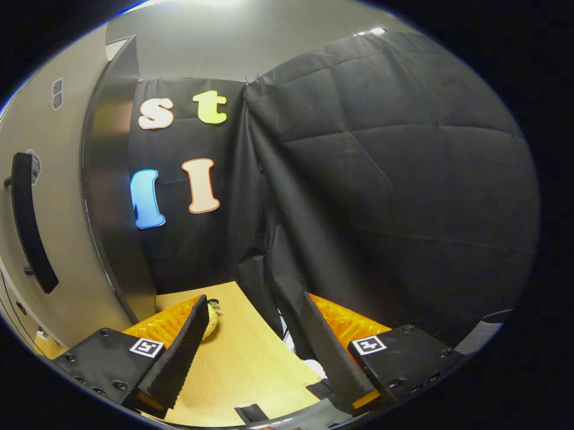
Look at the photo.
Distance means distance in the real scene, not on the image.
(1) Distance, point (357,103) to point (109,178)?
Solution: 711 millimeters
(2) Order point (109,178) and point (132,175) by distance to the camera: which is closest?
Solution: Point (109,178)
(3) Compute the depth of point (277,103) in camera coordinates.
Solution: 734 millimeters
